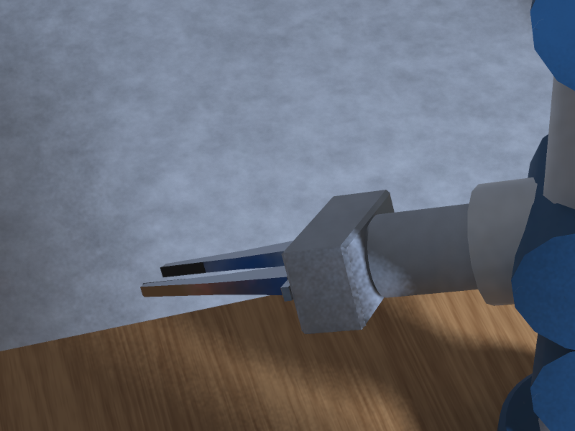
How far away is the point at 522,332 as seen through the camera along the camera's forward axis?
101.1 centimetres

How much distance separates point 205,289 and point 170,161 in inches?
66.03

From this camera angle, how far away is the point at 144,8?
2.89 m

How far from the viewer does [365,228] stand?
0.82 m

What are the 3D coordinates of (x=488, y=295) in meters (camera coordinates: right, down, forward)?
(0.116, 0.046, 0.788)

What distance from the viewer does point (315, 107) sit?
2.64 m

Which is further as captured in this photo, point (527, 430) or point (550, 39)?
point (527, 430)

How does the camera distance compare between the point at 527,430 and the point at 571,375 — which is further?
the point at 527,430

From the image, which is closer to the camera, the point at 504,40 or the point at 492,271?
the point at 492,271

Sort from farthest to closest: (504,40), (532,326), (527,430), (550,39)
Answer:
(504,40) > (527,430) > (532,326) > (550,39)

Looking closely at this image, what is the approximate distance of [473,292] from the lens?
1.04 m

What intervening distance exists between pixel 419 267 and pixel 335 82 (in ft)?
6.30

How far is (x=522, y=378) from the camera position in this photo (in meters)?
0.98

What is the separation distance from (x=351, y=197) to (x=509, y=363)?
205 mm

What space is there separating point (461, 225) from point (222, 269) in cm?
18.1

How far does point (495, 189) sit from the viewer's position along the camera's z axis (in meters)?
0.79

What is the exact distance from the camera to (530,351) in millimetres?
997

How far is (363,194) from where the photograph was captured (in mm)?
873

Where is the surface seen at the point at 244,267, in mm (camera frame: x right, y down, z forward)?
(-28, 34, 890)

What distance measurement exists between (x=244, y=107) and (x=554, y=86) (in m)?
1.95

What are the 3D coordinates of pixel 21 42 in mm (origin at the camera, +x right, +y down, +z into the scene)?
(-546, -355, 2797)

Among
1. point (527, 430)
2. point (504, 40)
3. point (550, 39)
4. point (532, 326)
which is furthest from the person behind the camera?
point (504, 40)

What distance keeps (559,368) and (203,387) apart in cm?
28.4
